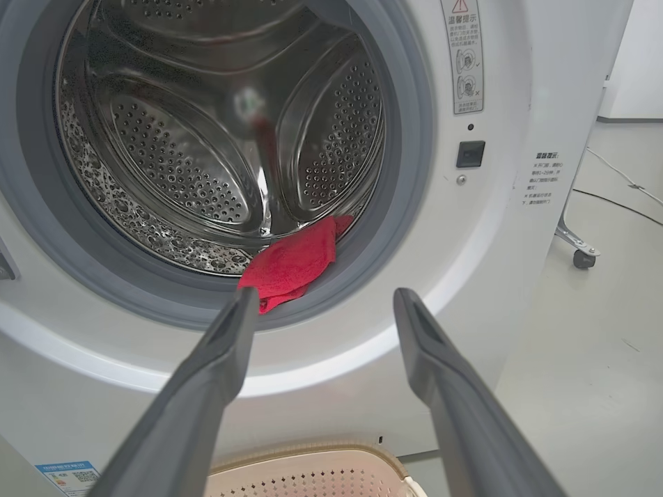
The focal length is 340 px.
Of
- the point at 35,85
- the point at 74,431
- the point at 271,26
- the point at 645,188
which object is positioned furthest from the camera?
the point at 645,188

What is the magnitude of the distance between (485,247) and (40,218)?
1.231 feet

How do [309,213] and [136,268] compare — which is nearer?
[136,268]

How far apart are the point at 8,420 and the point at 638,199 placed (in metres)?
1.920

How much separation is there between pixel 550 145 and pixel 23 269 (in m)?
0.442

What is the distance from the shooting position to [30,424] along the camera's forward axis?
337 mm

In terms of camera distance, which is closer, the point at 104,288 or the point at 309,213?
the point at 104,288

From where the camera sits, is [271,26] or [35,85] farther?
[271,26]

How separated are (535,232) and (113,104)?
60.7 centimetres

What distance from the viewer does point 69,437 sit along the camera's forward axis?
0.350m

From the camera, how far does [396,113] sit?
25.8 centimetres

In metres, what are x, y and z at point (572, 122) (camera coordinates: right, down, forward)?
(0.188, -0.099, 0.264)

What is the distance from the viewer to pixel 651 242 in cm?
106.2

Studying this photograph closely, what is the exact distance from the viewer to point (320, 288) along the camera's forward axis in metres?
0.336

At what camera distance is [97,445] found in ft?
1.186

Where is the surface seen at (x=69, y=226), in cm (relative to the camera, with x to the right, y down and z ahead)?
(-21.3, -1.8, 27.1)

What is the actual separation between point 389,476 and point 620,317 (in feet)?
2.465

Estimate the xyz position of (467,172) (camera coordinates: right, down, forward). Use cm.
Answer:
(11.3, -6.3, 28.4)

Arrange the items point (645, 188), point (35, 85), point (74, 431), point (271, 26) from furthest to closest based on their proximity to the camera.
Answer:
1. point (645, 188)
2. point (271, 26)
3. point (74, 431)
4. point (35, 85)

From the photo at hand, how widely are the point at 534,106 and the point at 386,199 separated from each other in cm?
12.9

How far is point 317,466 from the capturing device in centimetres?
38.6

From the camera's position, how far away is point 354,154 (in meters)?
0.607

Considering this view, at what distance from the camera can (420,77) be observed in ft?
0.807
